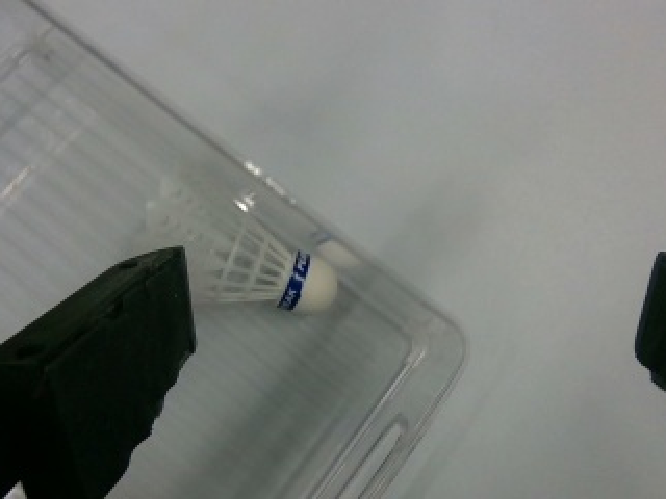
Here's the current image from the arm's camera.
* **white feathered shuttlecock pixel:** (265, 273)
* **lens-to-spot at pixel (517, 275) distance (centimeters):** 21
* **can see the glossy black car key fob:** no
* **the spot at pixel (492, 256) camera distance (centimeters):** 21
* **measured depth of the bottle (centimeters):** not in this picture
